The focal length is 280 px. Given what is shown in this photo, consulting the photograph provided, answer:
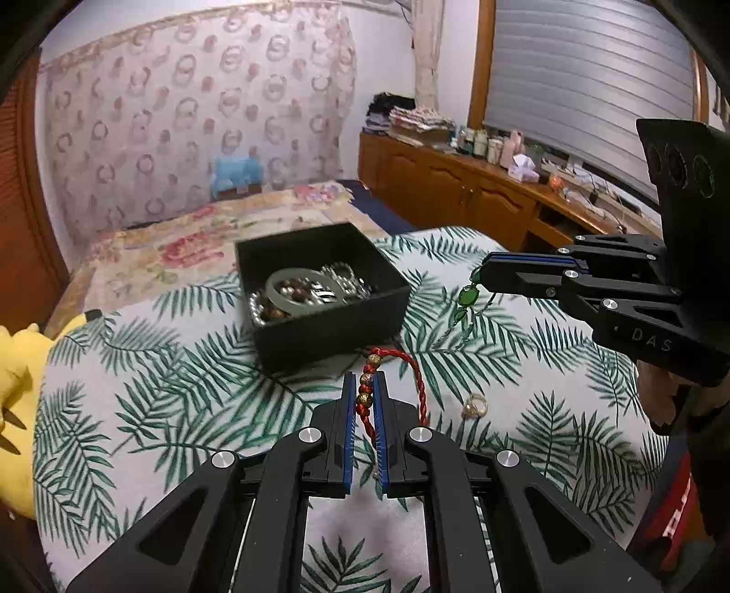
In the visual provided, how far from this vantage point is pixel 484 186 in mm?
1225

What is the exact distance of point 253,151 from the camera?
163.1cm

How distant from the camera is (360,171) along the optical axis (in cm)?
212.7

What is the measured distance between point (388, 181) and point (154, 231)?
1534mm

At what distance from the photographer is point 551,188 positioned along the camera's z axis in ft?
3.670

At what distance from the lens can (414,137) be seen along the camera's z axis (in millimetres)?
1516

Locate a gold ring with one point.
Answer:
[474, 406]

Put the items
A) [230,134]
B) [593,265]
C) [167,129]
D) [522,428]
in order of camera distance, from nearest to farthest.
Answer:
[593,265], [522,428], [167,129], [230,134]

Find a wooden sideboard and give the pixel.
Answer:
(479, 196)

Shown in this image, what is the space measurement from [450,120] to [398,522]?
1978 millimetres

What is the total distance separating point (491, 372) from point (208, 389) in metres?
0.245

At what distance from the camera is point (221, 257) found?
0.848 metres

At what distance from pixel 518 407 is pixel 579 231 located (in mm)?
1153

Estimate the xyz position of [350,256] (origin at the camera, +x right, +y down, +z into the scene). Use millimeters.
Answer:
(-16, -61, 312)

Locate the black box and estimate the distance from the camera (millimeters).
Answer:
(320,333), 206 millimeters

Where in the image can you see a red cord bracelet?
(418, 379)

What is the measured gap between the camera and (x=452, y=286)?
1.059 ft

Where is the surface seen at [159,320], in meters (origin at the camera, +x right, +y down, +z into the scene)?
(-0.219, 0.011, 0.242)

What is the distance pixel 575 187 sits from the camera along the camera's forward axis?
1.067 m

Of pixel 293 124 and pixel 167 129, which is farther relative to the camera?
pixel 293 124

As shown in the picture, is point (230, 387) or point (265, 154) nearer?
point (230, 387)
